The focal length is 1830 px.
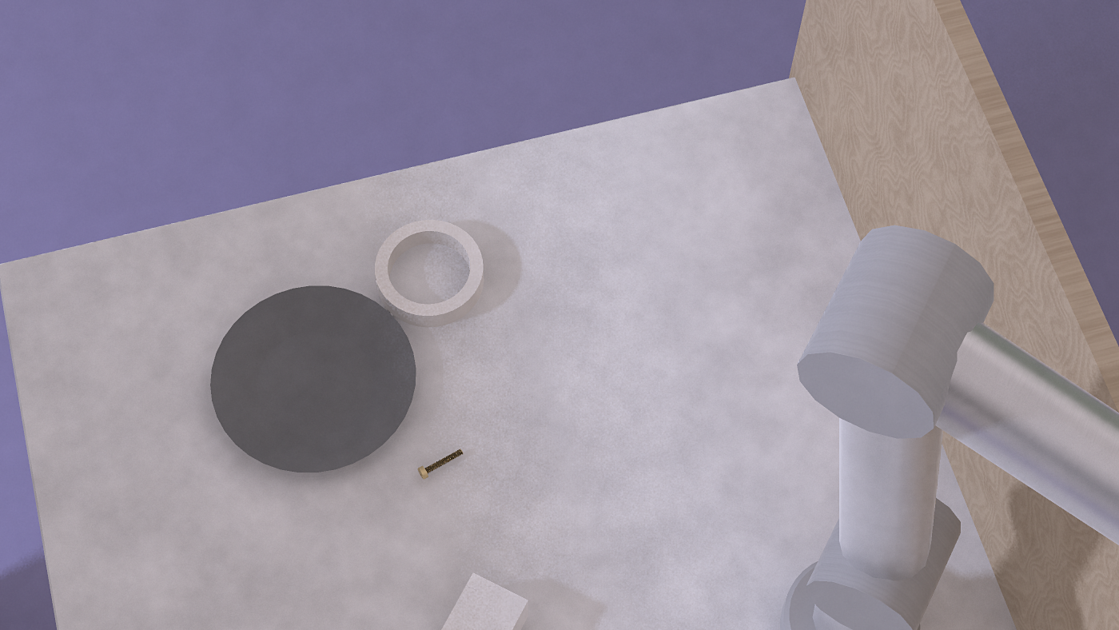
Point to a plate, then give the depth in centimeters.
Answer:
[312,379], 165.8 centimeters

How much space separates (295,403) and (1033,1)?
66.45 inches

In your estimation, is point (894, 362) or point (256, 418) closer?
point (894, 362)

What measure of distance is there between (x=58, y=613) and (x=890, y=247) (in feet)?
2.754

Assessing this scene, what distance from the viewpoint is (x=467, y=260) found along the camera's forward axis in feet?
5.593

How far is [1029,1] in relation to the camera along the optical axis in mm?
2892

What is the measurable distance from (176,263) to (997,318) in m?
0.756

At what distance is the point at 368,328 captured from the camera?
1673mm

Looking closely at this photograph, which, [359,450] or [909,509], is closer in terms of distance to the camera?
[909,509]

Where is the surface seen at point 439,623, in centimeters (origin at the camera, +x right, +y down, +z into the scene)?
(-10.3, 26.3, 156.4)

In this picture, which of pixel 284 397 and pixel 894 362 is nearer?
pixel 894 362

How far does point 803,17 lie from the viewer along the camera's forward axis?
1736mm

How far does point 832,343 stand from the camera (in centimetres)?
105.8

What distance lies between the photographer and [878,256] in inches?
42.60

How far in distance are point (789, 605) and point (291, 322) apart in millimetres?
517

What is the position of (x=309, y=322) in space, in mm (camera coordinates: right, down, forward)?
(-229, 7, 1679)

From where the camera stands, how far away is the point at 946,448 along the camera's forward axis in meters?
1.632

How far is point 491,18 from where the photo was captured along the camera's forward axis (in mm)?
2866
